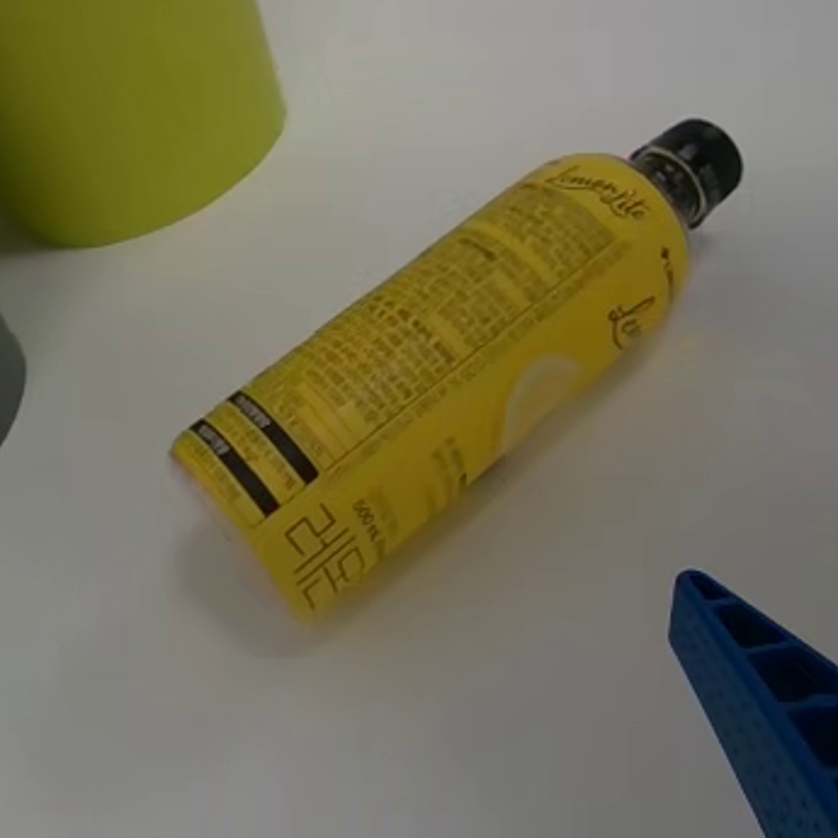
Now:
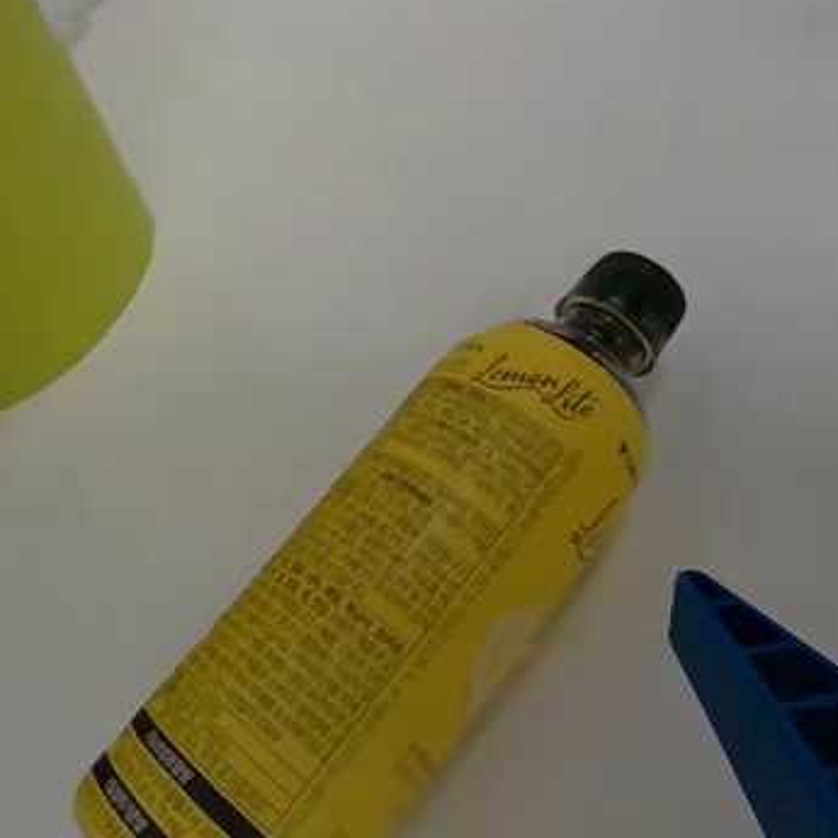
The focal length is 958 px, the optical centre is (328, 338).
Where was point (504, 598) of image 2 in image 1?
[544, 345]
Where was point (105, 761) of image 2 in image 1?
[200, 421]
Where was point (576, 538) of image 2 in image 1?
[613, 316]
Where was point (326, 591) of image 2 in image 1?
[398, 311]
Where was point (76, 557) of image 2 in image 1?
[183, 345]
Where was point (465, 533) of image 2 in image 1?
[519, 285]
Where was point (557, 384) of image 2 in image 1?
[616, 190]
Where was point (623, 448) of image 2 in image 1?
[664, 253]
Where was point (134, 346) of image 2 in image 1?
[257, 198]
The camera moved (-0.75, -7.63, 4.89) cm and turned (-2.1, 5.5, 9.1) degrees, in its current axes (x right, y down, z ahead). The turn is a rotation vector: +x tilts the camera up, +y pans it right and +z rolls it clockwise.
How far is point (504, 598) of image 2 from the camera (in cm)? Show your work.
Same point in image 1: (544, 345)
Lens distortion: small
Without the rotation = (544, 345) rotated by (2.1, -5.5, -9.1) degrees = (445, 284)
Shift in y = 284 - 598 = -314 px
Pixels from centre = 284 - 338 = -54 px
Depth = (focal length * move down - pixels from centre * move ahead) / shift = (958 * (-7.63) - (-54) * 4.89) / (-314) = (-7309.54 - (-264.06)) / (-314) = -7045.48 / (-314) = 22.4 cm
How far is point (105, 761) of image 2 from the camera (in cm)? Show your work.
Same point in image 1: (200, 421)
Lens distortion: small
Without the rotation = (200, 421) rotated by (2.1, -5.5, -9.1) degrees = (118, 414)
Shift in y = 414 - 761 = -347 px
Pixels from centre = 414 - 338 = 76 px
Depth = (focal length * move down - pixels from centre * move ahead) / shift = (958 * (-7.63) - 76 * 4.89) / (-347) = (-7309.54 - 371.64) / (-347) = -7681.18 / (-347) = 22.1 cm
